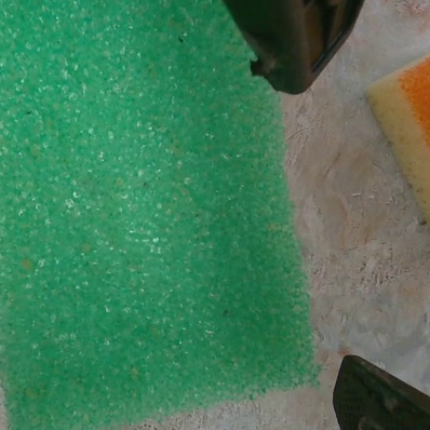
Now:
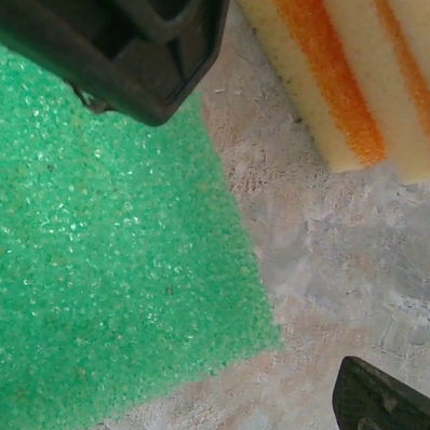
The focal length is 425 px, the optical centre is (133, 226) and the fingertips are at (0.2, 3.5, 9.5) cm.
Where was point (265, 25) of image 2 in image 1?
[404, 142]
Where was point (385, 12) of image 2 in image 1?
out of view
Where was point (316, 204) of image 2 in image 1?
out of view
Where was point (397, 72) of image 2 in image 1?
out of view
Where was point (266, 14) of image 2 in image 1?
[407, 134]
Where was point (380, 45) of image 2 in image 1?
out of view
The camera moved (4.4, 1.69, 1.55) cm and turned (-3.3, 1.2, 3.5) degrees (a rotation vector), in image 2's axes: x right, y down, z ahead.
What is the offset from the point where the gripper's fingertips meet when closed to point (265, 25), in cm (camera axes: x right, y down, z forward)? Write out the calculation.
In image 1: (404, 142)
Lens distortion: small
Corrected for the turn = (404, 142) rotated by (3.3, -1.2, -3.5) degrees = (389, 101)
Parallax in x = 389 - 265 = 124 px
Pixels from centre = 389 - 133 = 256 px
Depth = (focal length · move right - pixels from centre · move ahead) / parallax = (425 · 4.4 - 256 · 1.55) / 124 = (1870 - 396.8) / 124 = 1473.2 / 124 = 11.9 cm
Right of the camera = (x - centre x) · depth / focal length = (265 - 133) · 11.9 / 425 = 3.7 cm
Down from the camera = (y - centre y) · depth / focal length = (25 - 226) · 11.9 / 425 = -5.6 cm
Offset = (right, down, depth) - fingertips = (3.7, -5.6, 11.9) - (0.2, 3.5, 9.5) = (3.5, -9.1, 2.4) cm
Between the fingers? no
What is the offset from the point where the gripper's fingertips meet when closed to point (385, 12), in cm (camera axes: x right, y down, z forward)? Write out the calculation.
In image 1: out of view, so can't triangulate
Depth ≈ 8.6 cm
Right of the camera = (x - centre x) · depth / focal length = (385 - 133) · 8.6 / 425 = 5.1 cm
Down from the camera = (y - centre y) · depth / focal length = (12 - 226) · 8.6 / 425 = -4.3 cm
Offset = (right, down, depth) - fingertips = (5.1, -4.3, 8.6) - (0.2, 3.5, 9.5) = (4.9, -7.8, -0.9) cm
Between the fingers? no
